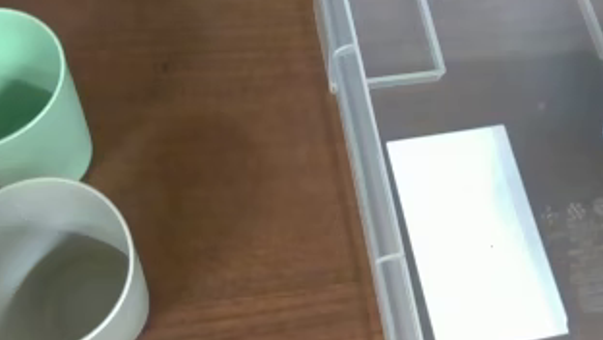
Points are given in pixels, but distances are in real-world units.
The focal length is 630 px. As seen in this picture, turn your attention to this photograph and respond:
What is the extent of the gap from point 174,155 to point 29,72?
88mm

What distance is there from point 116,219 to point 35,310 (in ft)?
0.300

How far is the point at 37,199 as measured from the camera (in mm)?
277

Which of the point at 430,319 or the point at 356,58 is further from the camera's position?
the point at 430,319

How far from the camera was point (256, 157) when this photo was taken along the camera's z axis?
36.7 cm

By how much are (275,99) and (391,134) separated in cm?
7.3

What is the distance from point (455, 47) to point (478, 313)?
168mm

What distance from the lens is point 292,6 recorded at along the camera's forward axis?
0.412m

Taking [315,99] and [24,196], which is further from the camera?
[315,99]

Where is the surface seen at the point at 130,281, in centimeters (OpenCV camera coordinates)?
(-6.8, 4.4, 24.7)

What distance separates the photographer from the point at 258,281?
336 millimetres

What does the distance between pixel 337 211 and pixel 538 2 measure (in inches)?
7.73

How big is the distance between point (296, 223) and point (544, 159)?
0.149 metres

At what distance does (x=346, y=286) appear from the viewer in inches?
13.18

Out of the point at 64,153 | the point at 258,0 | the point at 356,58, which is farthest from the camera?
the point at 258,0

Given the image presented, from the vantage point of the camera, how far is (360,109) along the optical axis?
227mm

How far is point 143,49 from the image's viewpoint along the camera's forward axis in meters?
0.398

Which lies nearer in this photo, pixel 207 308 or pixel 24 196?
pixel 24 196

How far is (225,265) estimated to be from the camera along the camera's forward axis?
33.9 centimetres

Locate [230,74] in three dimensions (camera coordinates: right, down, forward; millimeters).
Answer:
(-43, -58, 391)

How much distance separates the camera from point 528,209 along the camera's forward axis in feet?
1.147

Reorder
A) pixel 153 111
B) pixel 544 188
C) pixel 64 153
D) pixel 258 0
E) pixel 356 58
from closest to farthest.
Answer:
pixel 356 58, pixel 64 153, pixel 544 188, pixel 153 111, pixel 258 0

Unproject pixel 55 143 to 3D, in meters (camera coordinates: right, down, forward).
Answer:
(-0.119, -0.012, 0.306)
